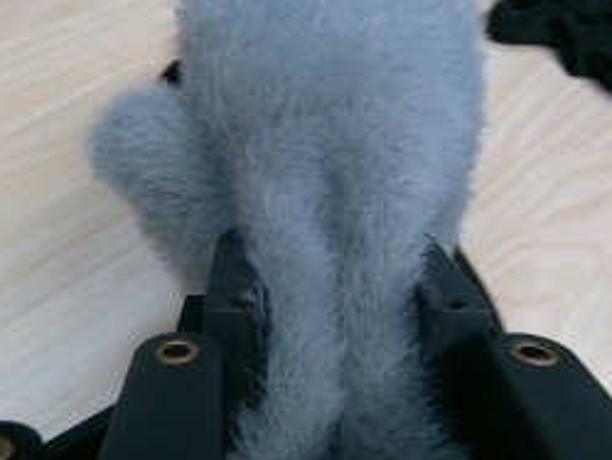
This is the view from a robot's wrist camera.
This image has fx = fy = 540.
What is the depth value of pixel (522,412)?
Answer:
0.065 m
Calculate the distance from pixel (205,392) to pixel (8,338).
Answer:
0.142 m
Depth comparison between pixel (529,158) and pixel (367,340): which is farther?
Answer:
pixel (529,158)
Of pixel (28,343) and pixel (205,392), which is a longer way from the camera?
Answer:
pixel (28,343)
